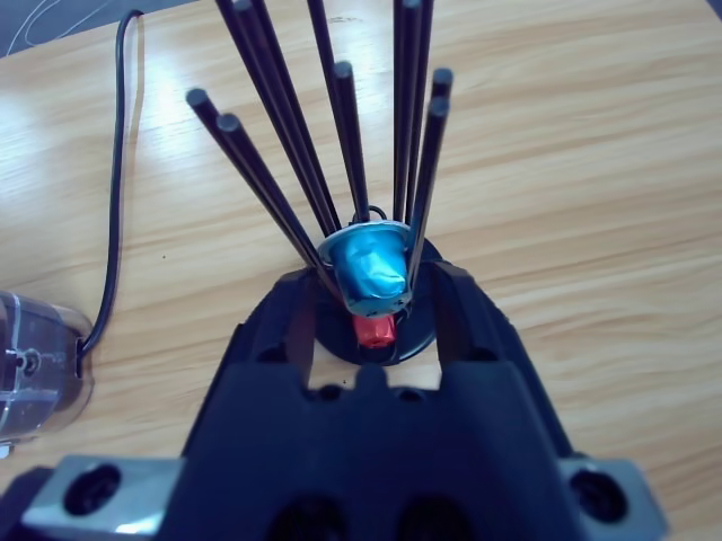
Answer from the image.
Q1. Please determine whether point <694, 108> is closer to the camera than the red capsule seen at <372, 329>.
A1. No.

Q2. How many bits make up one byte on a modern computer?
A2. Eight bits

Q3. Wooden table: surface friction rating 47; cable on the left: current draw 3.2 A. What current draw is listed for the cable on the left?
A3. 3.2 A

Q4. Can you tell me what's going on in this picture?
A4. A dark gripper reaches over a light wooden table toward a black stand with upright rods that holds a shiny blue capsule above a red one, with a clear container and a black cable off to the left.

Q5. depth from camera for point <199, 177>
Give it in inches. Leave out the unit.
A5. 11.4

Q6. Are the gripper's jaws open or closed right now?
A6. The gripper is open.

